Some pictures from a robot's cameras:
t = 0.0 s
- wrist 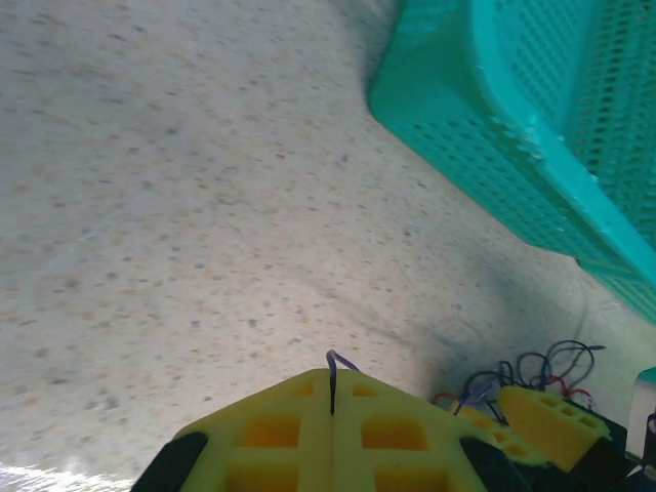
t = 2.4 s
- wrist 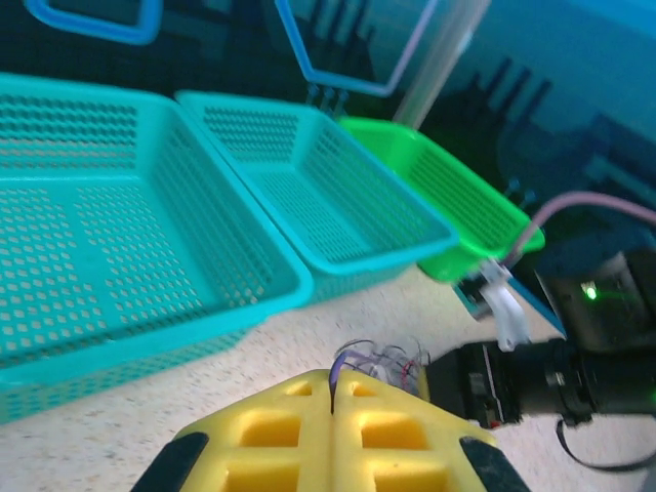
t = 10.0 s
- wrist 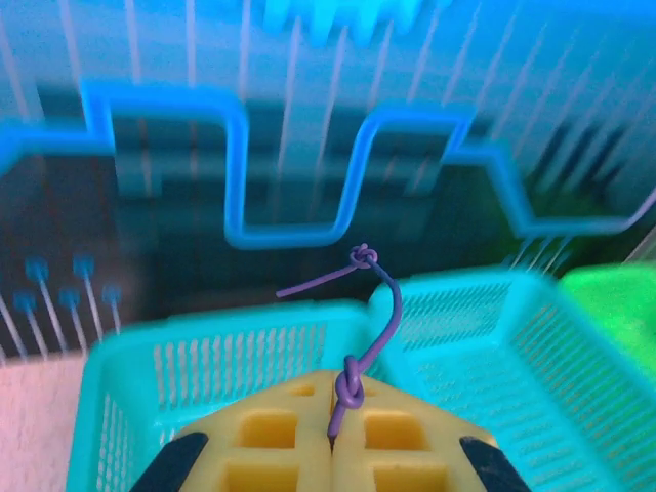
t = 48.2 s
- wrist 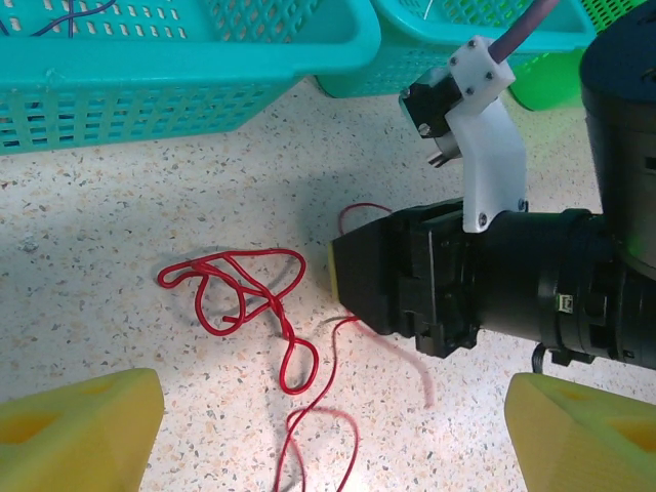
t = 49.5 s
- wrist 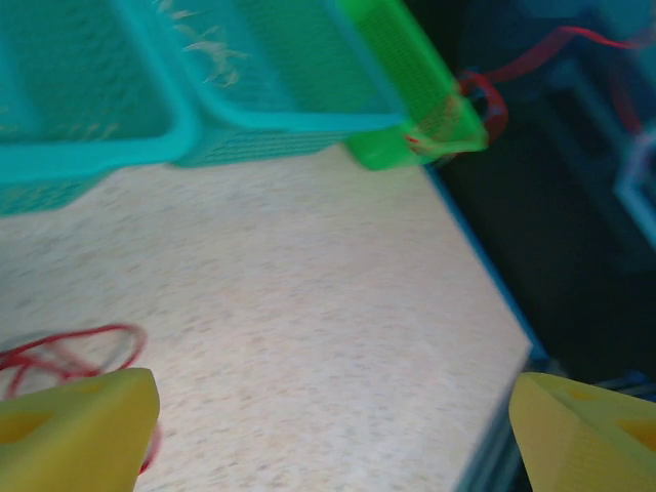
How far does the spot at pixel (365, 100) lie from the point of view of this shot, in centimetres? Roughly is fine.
approx. 43 centimeters
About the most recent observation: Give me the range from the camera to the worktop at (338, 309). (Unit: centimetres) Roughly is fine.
approx. 37 centimeters
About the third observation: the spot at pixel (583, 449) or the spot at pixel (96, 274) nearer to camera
the spot at pixel (96, 274)
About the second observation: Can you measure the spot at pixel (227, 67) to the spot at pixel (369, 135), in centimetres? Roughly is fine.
approx. 31 centimeters
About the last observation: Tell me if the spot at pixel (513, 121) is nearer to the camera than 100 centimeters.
yes
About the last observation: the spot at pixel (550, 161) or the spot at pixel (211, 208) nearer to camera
the spot at pixel (211, 208)
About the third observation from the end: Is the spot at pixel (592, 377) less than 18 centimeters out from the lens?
no
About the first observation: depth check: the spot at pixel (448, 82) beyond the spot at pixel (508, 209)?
no
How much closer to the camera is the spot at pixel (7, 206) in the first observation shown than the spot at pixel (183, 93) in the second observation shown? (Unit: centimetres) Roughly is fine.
37 centimeters
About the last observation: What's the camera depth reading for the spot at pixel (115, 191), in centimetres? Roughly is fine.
approx. 28 centimeters
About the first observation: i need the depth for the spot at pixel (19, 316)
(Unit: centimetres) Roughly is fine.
approx. 15 centimeters
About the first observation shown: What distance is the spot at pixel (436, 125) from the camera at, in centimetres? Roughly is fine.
approx. 20 centimeters
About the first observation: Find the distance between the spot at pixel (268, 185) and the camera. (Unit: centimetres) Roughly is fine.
approx. 20 centimeters
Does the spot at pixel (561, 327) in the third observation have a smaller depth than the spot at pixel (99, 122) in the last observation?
no
